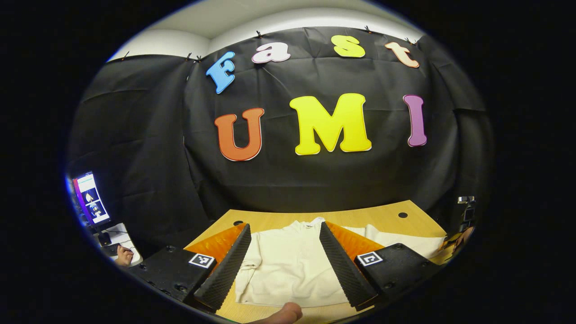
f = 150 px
Depth reading at the garment near x=288, y=266? Measure in meters.
0.350 m
Distance, the spot at pixel x=347, y=136 to the garment near x=288, y=266? Measure in meters.
0.608 m
Which has the lower depth value, the spot at pixel x=311, y=213 or the spot at pixel x=347, y=136?
the spot at pixel x=347, y=136
Find the distance between the spot at pixel x=340, y=206 and the camera. Measure in meters.
0.661 m
Distance of the spot at pixel x=250, y=209 from camera < 1 m? True or false?
true
Compute the depth of the spot at pixel x=209, y=188 in camera coordinates. Measure in meters.
0.844 m
So is the spot at pixel x=218, y=121 further from the camera than 2 m, would you say? True or false?
false
What distance is the spot at pixel x=185, y=80 from the camera at? Measure in meters.
0.660 m
